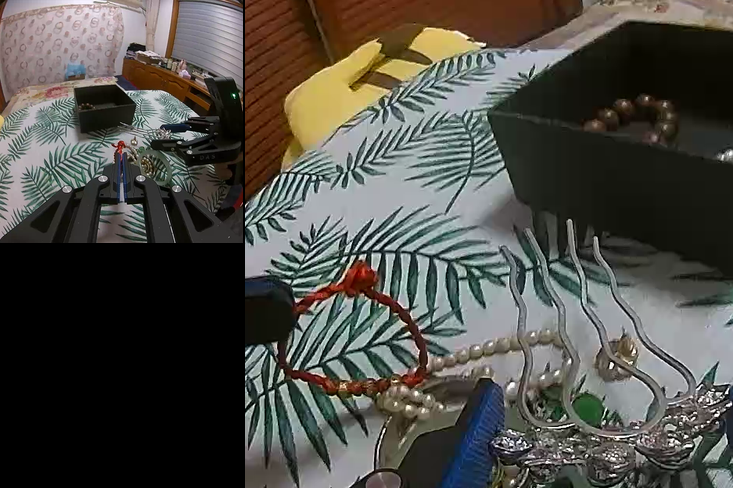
Of the black box seen at 664,158 and the silver hair comb seen at 611,448, the one with the larger depth is the black box.
The depth of the point at 275,318 is 13.8 cm.
The point at 688,51 has a depth from the camera of 24.8 cm.
For the point at 712,50 versus the point at 427,139, the deeper object is the point at 427,139.
In terms of distance to the camera, between the point at 466,175 and the point at 506,230 the larger belongs to the point at 466,175.
